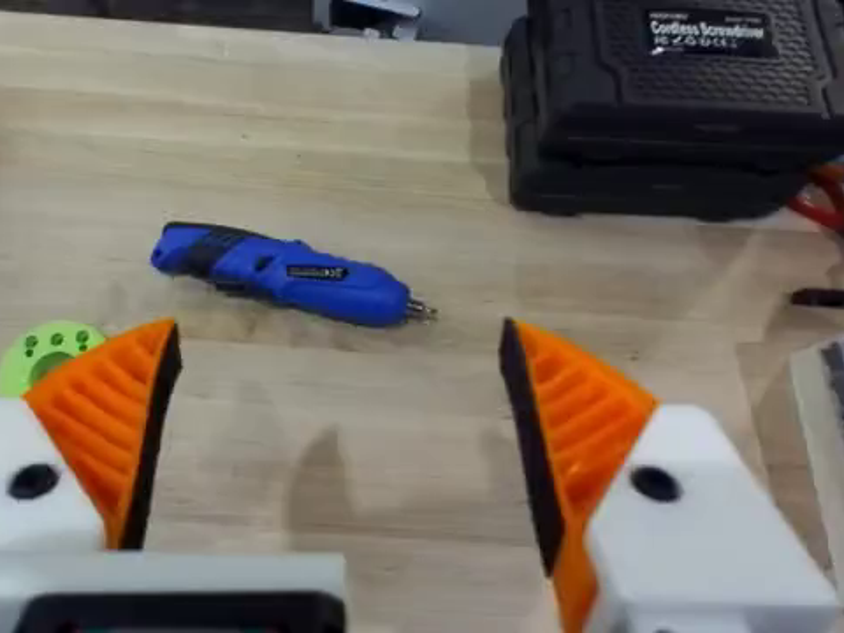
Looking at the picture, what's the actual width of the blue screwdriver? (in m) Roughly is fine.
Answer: 0.05
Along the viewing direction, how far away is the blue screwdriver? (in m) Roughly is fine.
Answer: 0.49
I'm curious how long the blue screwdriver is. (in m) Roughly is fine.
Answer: 0.22
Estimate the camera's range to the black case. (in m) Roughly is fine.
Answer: 0.45
